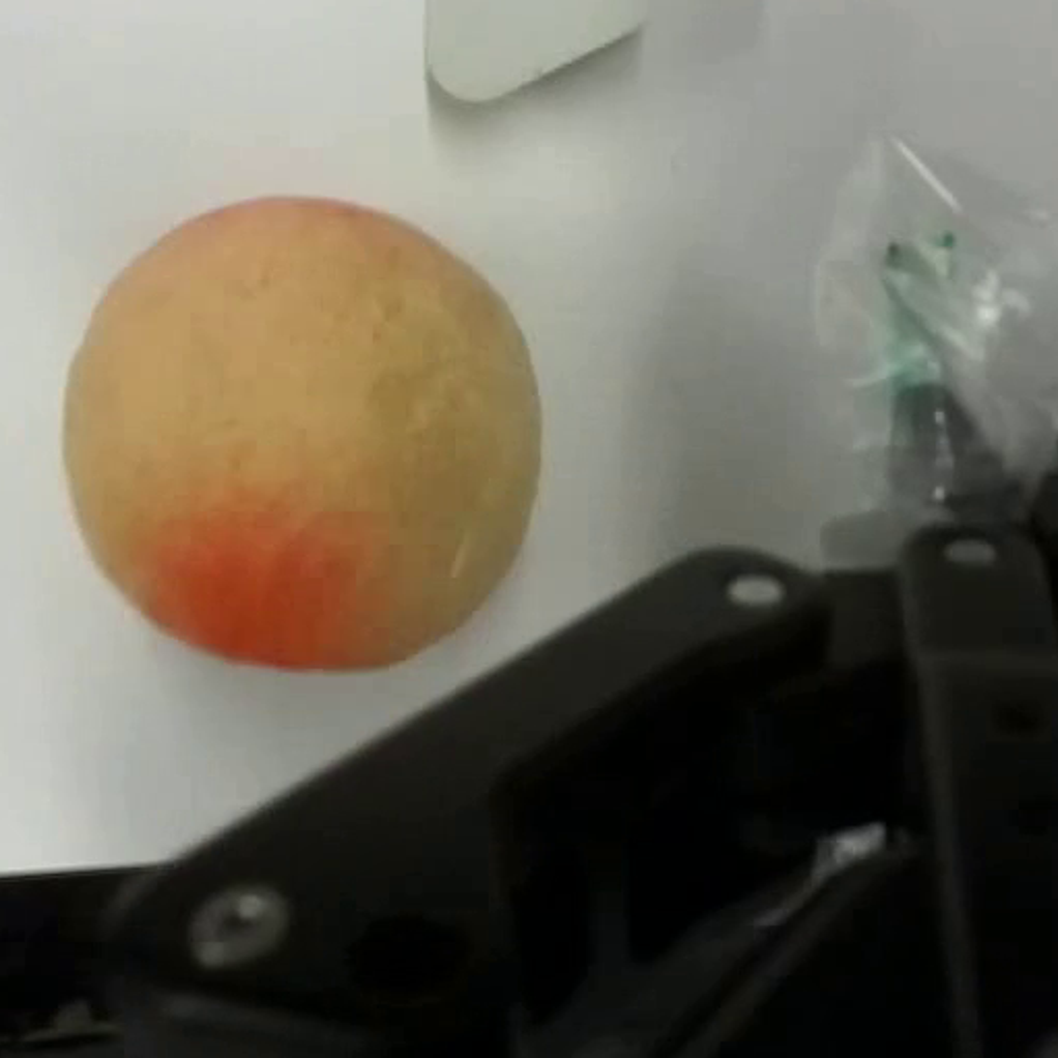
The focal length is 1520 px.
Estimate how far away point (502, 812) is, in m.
0.094
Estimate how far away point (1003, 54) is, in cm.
26.2
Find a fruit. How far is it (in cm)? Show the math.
Position in the image: (305, 392)
Endpoints: (65, 434), (539, 434)
Span in pixels = 539 - 65 = 474 px
Actual span ~ 6.9 cm
Depth = focal length * actual span / span in pixels = 1520 * 6.9 / 474 = 22.1 cm
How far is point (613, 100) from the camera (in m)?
0.260
